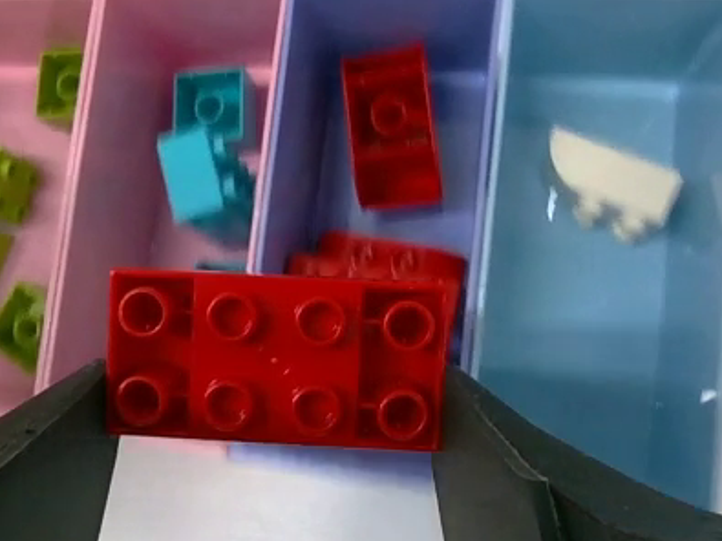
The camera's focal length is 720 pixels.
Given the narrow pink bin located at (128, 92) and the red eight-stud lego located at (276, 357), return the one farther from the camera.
the narrow pink bin
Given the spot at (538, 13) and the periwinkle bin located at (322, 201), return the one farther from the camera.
the periwinkle bin located at (322, 201)
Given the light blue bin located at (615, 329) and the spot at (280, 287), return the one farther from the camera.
the light blue bin located at (615, 329)
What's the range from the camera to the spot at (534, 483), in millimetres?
about 85mm
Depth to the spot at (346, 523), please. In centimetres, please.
about 29.4cm
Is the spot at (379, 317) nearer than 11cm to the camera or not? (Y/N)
N
